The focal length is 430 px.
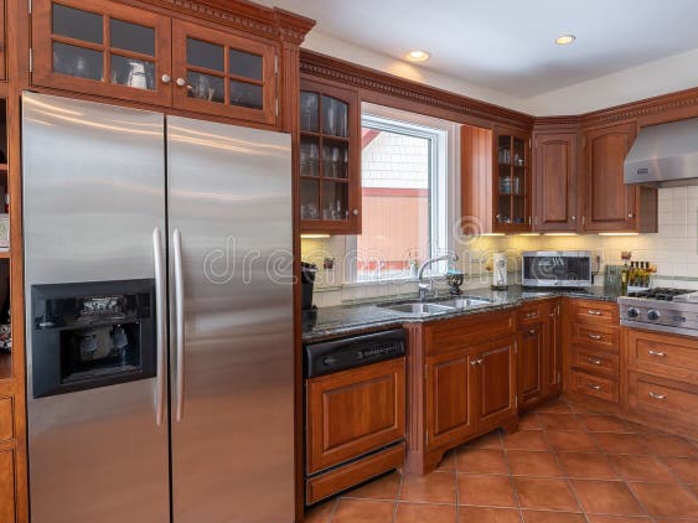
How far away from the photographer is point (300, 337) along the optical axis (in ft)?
6.73

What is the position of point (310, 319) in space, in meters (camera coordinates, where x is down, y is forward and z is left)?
(0.32, 2.46, 0.20)

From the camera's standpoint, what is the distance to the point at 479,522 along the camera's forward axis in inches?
80.8

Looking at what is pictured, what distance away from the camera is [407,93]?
289 centimetres

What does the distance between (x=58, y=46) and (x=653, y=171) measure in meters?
3.45

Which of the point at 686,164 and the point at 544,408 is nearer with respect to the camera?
the point at 686,164

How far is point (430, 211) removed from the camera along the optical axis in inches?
142

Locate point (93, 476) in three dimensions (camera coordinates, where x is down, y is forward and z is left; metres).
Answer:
(0.75, 1.63, 0.88)

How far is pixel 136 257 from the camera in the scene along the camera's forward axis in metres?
1.66

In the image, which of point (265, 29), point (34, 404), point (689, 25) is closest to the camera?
point (34, 404)

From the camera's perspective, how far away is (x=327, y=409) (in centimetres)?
216

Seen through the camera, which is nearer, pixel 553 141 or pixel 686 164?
pixel 686 164

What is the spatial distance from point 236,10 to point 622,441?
131 inches

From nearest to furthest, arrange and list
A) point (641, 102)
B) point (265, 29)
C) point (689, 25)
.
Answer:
point (265, 29)
point (689, 25)
point (641, 102)

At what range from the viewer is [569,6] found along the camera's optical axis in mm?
2393

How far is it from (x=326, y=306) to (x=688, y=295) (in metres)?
2.56

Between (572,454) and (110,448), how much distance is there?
2.50 m

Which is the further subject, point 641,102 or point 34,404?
point 641,102

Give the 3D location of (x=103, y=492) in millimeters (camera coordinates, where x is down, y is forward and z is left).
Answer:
(817, 1652, 858)

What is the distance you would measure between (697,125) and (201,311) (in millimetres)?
3379

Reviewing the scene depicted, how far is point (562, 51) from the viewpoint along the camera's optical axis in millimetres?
3013

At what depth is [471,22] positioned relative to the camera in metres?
2.62

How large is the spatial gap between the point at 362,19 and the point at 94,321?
7.30 ft
